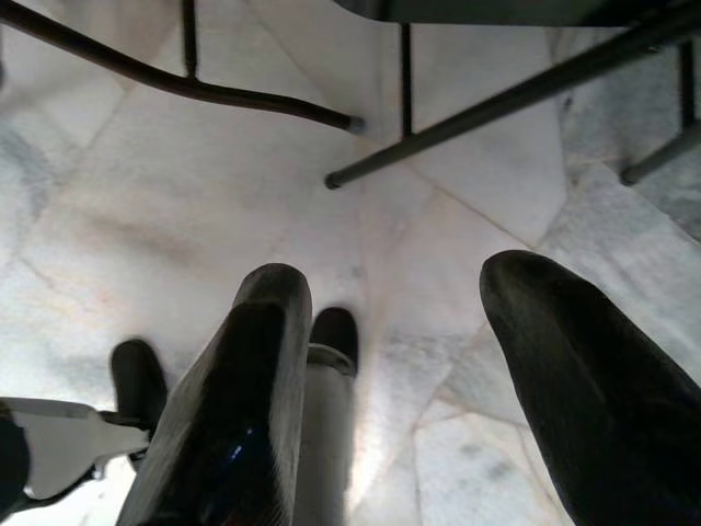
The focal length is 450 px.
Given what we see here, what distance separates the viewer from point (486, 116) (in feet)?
1.324

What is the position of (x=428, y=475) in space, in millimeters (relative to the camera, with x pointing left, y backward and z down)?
(-111, -634, 311)

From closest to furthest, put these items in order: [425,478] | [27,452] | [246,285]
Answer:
[246,285]
[27,452]
[425,478]

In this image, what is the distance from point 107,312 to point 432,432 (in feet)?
1.673

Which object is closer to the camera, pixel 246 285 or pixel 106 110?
pixel 246 285

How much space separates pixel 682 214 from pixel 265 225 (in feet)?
1.990

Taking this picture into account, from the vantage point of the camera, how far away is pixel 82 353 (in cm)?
65.9

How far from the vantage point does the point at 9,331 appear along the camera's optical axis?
26.22 inches

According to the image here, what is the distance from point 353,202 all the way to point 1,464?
1.565 feet

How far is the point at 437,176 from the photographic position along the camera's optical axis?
25.51 inches

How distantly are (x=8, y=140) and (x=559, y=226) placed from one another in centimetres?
84.5

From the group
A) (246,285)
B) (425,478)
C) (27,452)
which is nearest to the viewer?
(246,285)

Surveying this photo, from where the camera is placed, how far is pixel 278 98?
0.561 metres

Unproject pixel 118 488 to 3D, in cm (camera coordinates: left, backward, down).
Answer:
(34.4, -65.1, 33.9)

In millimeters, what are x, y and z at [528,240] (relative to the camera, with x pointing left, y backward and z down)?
(-257, -644, -26)

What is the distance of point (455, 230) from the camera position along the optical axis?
645 mm

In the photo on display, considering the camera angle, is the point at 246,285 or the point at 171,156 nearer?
the point at 246,285

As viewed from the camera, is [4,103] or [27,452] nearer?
[27,452]

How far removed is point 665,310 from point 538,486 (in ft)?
1.021

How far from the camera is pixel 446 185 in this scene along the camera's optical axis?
2.123 ft

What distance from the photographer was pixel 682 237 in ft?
2.094

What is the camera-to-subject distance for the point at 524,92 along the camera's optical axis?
372mm

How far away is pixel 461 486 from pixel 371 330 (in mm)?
256
